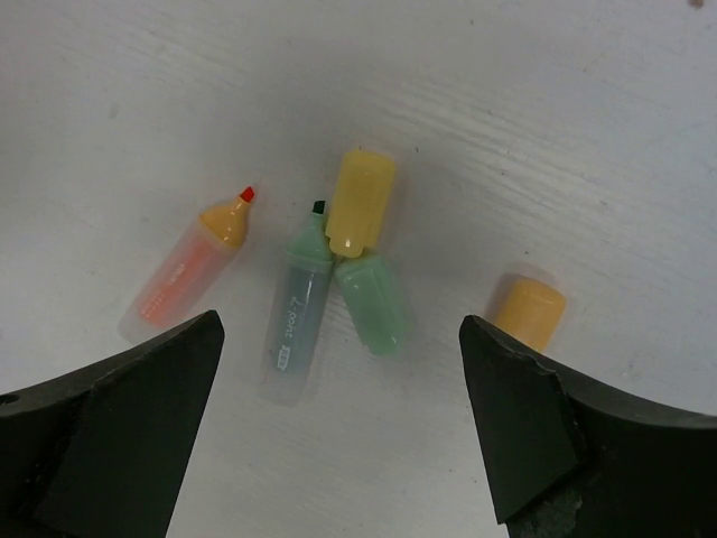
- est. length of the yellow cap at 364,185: 5 centimeters
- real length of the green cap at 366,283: 5 centimeters
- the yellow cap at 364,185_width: 2 centimeters
